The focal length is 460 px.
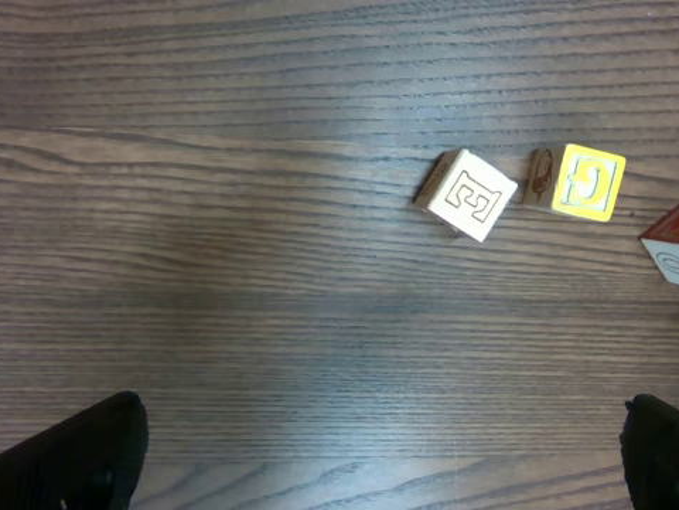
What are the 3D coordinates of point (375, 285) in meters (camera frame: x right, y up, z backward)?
(0.018, -0.015, -0.230)

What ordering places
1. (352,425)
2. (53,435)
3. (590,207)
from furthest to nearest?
(352,425)
(590,207)
(53,435)

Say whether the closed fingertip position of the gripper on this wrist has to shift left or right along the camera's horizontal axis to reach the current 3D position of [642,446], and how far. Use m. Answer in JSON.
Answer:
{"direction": "right", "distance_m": 0.050}

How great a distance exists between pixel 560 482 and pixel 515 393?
0.064 metres

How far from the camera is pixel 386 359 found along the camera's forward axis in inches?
9.28

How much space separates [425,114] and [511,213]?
66 mm

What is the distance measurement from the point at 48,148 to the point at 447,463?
0.822ft

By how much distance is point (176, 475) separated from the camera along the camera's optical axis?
0.792ft

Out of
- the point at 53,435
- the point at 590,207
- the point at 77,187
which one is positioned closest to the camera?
the point at 53,435

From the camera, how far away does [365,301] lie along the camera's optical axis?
0.757ft

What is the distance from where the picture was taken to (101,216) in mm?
221

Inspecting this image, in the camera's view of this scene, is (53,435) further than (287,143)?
No

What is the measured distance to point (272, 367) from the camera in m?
0.234

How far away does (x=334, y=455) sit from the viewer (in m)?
0.243

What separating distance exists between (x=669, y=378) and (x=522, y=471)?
9.9 centimetres

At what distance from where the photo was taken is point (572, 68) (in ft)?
0.710

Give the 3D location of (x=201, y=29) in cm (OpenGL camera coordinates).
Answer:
(-6.1, 10.1, -21.0)

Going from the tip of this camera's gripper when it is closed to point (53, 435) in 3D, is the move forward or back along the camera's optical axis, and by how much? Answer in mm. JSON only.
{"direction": "back", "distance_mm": 18}

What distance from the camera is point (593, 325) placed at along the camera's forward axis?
0.777ft

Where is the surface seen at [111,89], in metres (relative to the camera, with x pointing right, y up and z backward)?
(-0.101, 0.073, -0.213)

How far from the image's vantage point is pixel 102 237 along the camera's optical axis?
22.2 cm

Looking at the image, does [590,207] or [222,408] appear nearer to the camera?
[590,207]

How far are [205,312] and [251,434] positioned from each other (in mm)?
68

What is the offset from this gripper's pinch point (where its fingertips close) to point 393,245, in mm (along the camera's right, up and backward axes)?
(20, 38, -132)

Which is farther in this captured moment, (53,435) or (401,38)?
(401,38)

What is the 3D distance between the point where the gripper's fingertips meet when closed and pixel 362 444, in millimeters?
162

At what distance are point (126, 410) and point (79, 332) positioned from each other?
0.527ft
